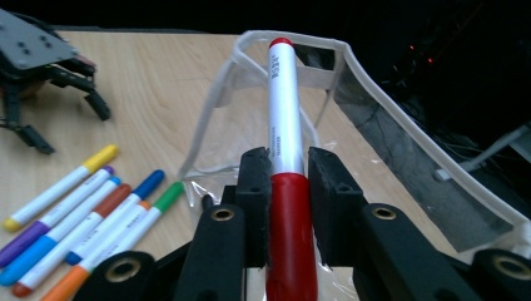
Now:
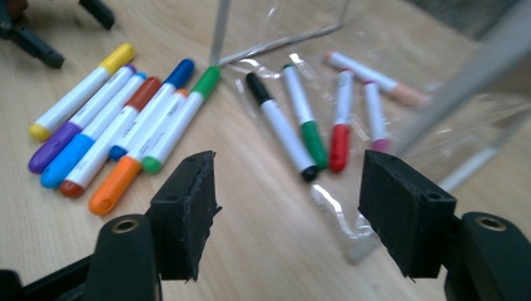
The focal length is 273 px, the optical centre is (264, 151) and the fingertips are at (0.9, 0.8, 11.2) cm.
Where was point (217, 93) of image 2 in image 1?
[175, 207]
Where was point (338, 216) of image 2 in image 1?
out of view
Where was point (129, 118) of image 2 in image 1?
[93, 225]
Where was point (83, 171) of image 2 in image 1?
[36, 275]
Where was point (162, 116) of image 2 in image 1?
[121, 227]
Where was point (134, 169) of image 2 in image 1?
[83, 279]
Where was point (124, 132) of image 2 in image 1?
[84, 239]
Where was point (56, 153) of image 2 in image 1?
[20, 252]
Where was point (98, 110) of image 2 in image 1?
[68, 212]
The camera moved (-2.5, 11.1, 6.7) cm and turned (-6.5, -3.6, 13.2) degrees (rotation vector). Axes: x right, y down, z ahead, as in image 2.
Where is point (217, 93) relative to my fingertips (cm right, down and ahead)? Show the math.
In image 1: (175, 207)
Lens distortion: small
Without the rotation = (175, 207) rotated by (6.5, 3.6, -13.2) degrees = (206, 191)
Disparity in y = 191 - 93 = 98 px
Pixels from centre = 191 - 151 = 40 px
Depth = (focal length · move down - pixels from centre · move ahead) / disparity = (273 · 11.1 - 40 · 6.7) / 98 = (3030.3 - 268) / 98 = 2762.3 / 98 = 28.2 cm
Right of the camera = (x - centre x) · depth / focal length = (217 - 264) · 28.2 / 273 = -4.9 cm
Down from the camera = (y - centre y) · depth / focal length = (93 - 151) · 28.2 / 273 = -6.0 cm
From the fingertips = (right, down, depth) - fingertips = (-4.9, -6.0, 28.2) - (0.9, 0.8, 11.2) = (-5.8, -6.8, 17.0) cm
Is that point where the fingertips would close? no
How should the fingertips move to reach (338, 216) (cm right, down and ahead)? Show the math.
In image 1: out of view, so can't triangulate
Depth ≈ 21.8 cm
Right of the camera = (x - centre x) · depth / focal length = (338 - 264) · 21.8 / 273 = 5.9 cm
Down from the camera = (y - centre y) · depth / focal length = (216 - 151) · 21.8 / 273 = 5.2 cm
From the fingertips = (right, down, depth) - fingertips = (5.9, 5.2, 21.8) - (0.9, 0.8, 11.2) = (5.0, 4.4, 10.6) cm
Is that point where the fingertips would close? no
